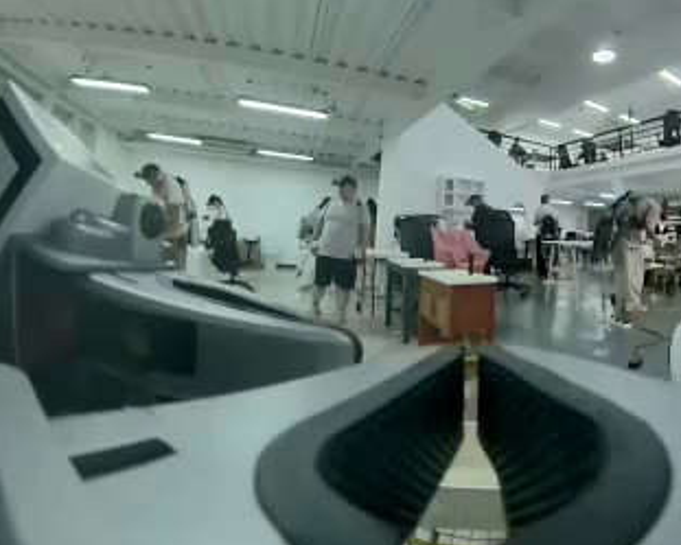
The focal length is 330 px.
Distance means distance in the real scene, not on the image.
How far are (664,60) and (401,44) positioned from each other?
19.411 feet

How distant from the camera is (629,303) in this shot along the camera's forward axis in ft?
8.19

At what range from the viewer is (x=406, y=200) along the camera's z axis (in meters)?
5.37

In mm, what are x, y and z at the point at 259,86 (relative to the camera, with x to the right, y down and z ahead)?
(-1260, -2435, 4268)

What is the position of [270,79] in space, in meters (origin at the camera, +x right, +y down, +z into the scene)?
(-1.055, -2.388, 3.993)

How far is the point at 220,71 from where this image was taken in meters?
3.90

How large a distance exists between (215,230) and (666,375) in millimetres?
5801

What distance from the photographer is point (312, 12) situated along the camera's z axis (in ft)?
7.82

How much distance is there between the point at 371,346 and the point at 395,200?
2.83 meters

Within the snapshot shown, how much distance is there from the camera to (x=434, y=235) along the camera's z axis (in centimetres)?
434.6

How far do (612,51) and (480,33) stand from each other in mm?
5420

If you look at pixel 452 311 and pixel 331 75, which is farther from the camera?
pixel 331 75

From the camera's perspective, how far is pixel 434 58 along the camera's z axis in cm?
277.3

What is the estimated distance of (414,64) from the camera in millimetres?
2994

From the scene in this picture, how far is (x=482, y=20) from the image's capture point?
198.4 cm

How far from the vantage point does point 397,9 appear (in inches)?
83.64

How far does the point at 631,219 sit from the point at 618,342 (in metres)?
1.30

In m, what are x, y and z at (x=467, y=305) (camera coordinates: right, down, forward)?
(0.888, 0.267, 2.313)

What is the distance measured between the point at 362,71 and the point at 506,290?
3.48 meters

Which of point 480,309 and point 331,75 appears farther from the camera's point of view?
point 331,75
